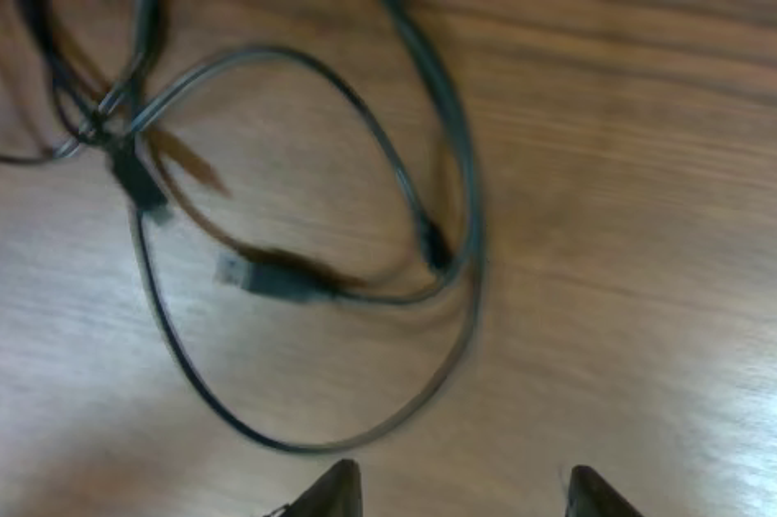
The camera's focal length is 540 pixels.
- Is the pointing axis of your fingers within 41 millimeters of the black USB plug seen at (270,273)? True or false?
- False.
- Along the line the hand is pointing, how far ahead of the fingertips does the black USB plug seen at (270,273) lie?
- Around 5.0 inches forward.
